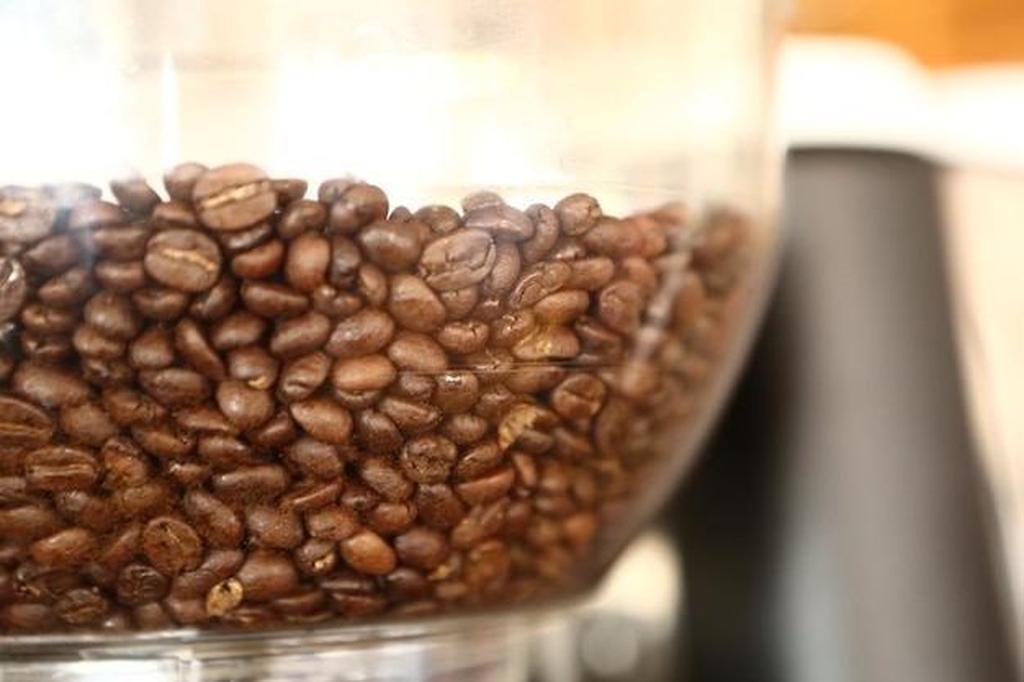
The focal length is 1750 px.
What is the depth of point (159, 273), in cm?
22.7
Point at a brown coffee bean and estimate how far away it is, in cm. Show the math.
Pixel: (233, 197)
Endpoints: (192, 200), (275, 193)
Size in the image = √((275 − 192)² + (200 − 193)²) = 83 px
Actual size ≈ 1.1 cm
Depth = focal length × actual size ÷ size in the image = 1750 × 1.1 ÷ 83 = 23.2 cm
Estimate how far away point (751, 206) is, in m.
0.30
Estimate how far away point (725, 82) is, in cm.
29.3
